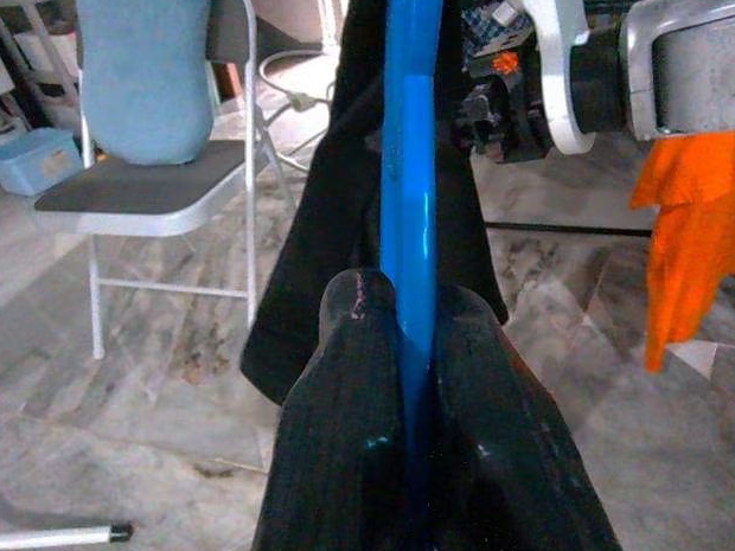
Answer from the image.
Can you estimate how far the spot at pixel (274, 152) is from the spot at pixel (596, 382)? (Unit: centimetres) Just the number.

82.9

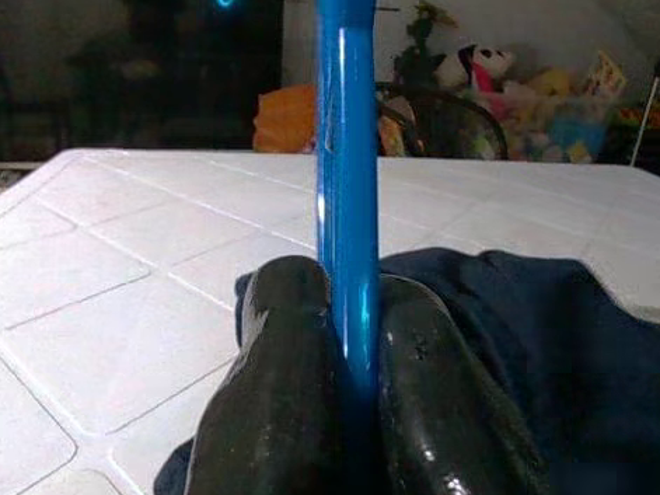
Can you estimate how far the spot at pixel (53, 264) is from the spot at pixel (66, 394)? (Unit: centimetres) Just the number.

19.1

